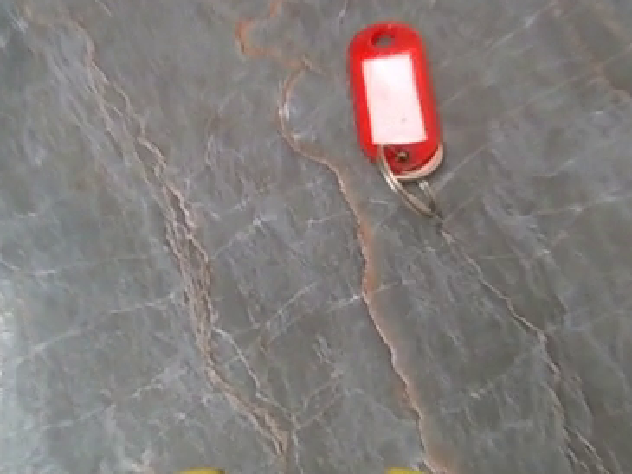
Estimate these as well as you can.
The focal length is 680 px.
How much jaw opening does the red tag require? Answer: I'd put it at 0.8 in.
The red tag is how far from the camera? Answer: Depth: 7.2 in.
